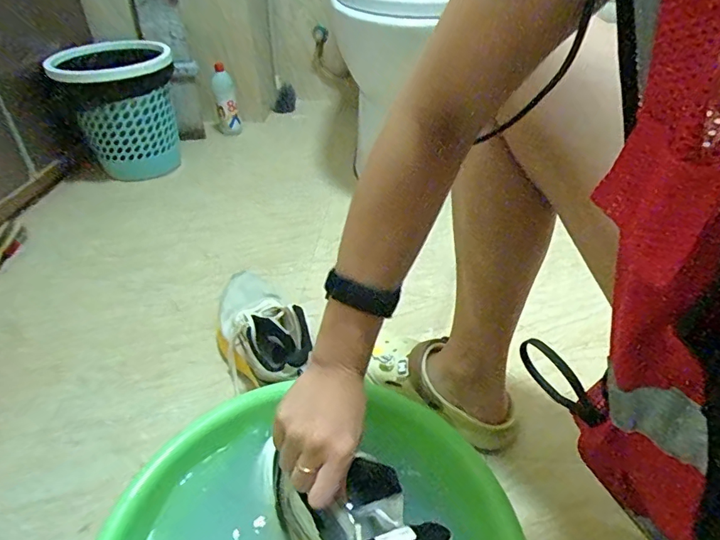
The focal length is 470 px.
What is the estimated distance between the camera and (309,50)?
4.863 ft

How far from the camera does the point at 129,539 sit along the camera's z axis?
1.351 feet

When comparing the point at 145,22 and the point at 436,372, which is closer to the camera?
the point at 436,372

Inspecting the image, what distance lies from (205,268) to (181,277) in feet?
0.16

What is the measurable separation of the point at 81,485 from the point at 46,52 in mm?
814

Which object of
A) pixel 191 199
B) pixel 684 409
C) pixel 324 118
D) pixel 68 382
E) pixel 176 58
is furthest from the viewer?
pixel 324 118

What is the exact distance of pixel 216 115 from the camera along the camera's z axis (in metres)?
1.34

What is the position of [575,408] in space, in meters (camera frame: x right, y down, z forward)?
(0.182, 0.117, 0.395)

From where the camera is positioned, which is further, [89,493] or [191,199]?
[191,199]

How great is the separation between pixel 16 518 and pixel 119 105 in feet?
2.52

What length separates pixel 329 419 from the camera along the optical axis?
14.82 inches

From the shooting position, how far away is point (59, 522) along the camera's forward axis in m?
0.53

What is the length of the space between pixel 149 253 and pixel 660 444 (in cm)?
89.6

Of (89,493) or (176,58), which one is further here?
(176,58)

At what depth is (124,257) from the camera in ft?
3.02

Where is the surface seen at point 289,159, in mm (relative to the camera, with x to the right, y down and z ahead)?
(-231, -360, 1519)

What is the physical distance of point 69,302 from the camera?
0.80 m

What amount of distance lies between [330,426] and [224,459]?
19.1 centimetres

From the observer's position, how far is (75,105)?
3.053 feet

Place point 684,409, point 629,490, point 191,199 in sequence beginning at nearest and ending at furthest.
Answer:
point 684,409 → point 629,490 → point 191,199

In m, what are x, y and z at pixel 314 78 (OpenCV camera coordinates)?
(-0.151, -0.631, 1.537)

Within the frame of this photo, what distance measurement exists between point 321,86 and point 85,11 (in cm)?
75.1

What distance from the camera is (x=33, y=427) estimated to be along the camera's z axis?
0.61 metres
